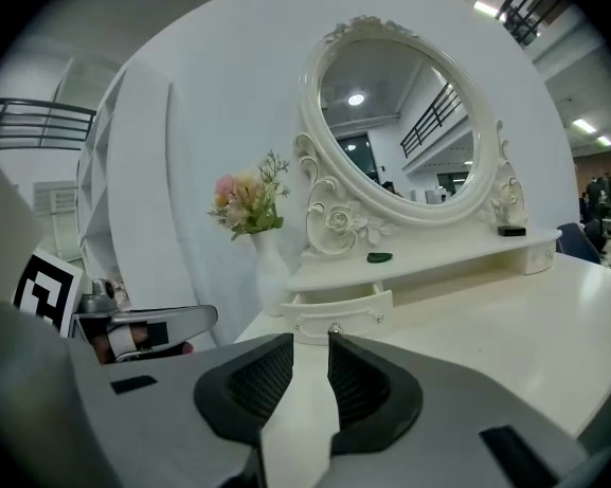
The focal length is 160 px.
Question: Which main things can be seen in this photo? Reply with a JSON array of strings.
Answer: ["mirror", "dressing table", "drawers", "vase", "flowers", "gripper", "black-and-white marker", "shelf", "railing", "small dark green object", "small black object"]

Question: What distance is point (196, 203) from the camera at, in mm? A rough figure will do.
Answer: That's 494mm.

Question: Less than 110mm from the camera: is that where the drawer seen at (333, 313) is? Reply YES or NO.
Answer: NO

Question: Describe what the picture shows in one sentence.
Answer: A gripper with black fingers points at a white dressing table with an ornate oval mirror, a partly open drawer and a vase of flowers beside the mirror.

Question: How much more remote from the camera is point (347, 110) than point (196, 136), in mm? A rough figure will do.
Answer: 2869mm, approximately.

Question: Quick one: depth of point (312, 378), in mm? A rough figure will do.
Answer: That's 169mm.

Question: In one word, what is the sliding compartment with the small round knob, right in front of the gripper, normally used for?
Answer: Storage

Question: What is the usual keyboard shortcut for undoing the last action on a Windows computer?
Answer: Ctrl + Z

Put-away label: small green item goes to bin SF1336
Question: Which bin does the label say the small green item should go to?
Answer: It should go to bin SF1336.

